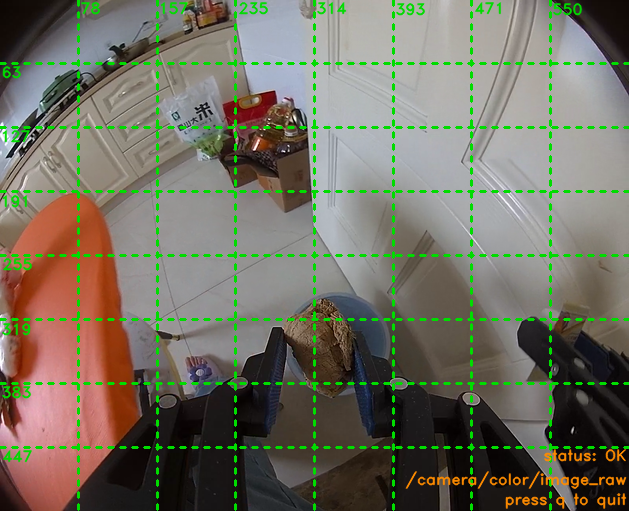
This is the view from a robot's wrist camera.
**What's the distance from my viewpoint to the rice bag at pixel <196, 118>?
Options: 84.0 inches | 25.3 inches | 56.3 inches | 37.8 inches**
37.8 inches

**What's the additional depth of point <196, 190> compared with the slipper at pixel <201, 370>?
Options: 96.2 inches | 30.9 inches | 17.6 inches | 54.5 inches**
17.6 inches

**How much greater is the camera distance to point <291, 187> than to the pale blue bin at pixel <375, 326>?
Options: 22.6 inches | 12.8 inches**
12.8 inches

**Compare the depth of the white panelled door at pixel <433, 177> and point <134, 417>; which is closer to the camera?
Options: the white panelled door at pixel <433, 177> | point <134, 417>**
point <134, 417>

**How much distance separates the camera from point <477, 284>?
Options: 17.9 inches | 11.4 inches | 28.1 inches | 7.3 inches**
11.4 inches

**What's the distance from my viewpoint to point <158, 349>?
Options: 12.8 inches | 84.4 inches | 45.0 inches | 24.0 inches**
12.8 inches

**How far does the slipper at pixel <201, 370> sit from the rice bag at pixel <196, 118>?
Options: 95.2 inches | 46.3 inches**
46.3 inches

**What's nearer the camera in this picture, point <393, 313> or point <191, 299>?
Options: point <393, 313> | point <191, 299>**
point <393, 313>

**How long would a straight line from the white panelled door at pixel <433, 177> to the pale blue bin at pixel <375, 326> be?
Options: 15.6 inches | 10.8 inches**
15.6 inches

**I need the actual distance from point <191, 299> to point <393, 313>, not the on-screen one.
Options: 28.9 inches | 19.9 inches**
28.9 inches

